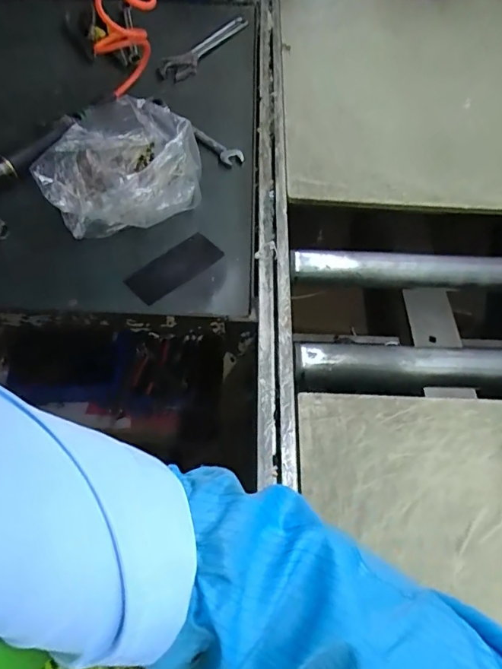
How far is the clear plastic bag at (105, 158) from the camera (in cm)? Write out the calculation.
Opposite edges: (40, 192), (192, 127)
Physical size across the line of sight ≈ 21.2 cm
Size in the image = √((192 - 40)² + (192 - 127)²) = 165 px
Focal length ≈ 490 px
Distance from the camera = focal length · physical size / size in the image = 490 · 21.2 / 165 = 63.0 cm
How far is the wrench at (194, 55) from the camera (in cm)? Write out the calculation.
Opposite edges: (158, 76), (248, 23)
Physical size across the line of sight ≈ 18.5 cm
Size in the image = √((248 - 158)² + (76 - 23)²) = 104 px
Distance from the camera = focal length · physical size / size in the image = 490 · 18.5 / 104 = 87.2 cm
